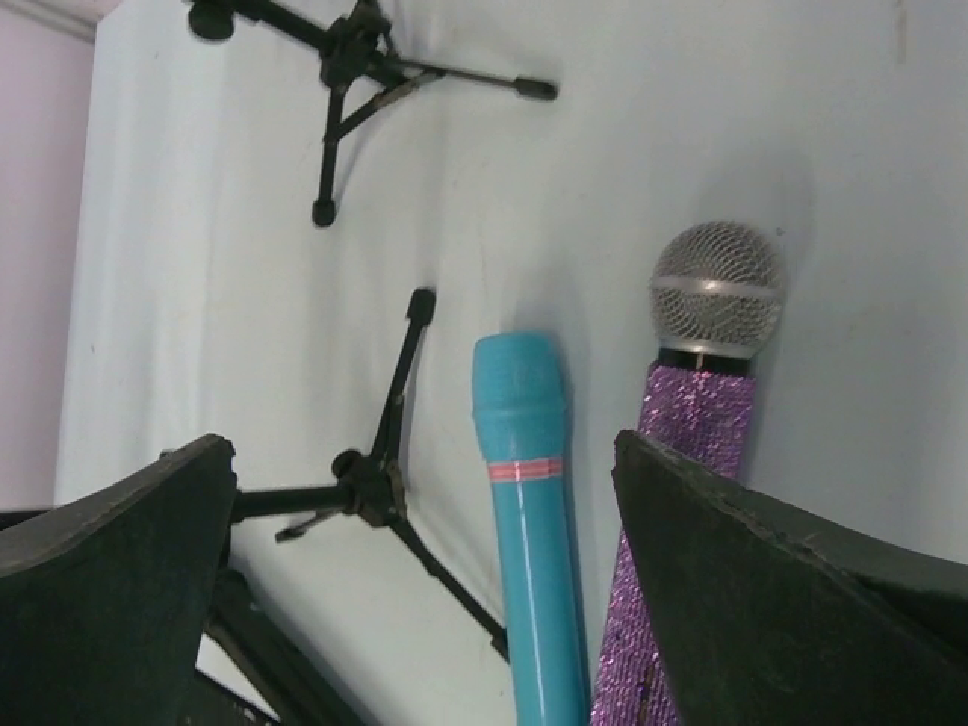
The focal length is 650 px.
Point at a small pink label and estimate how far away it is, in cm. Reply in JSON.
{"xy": [534, 469], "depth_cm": 30.2}
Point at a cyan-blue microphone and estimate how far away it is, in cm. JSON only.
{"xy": [521, 404], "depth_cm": 30.3}
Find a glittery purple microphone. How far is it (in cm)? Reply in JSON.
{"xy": [716, 279], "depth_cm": 23.9}
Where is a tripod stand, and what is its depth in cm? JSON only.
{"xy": [356, 46], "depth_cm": 36.5}
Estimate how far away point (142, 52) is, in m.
0.73
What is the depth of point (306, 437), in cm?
47.3
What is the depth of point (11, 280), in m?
0.82
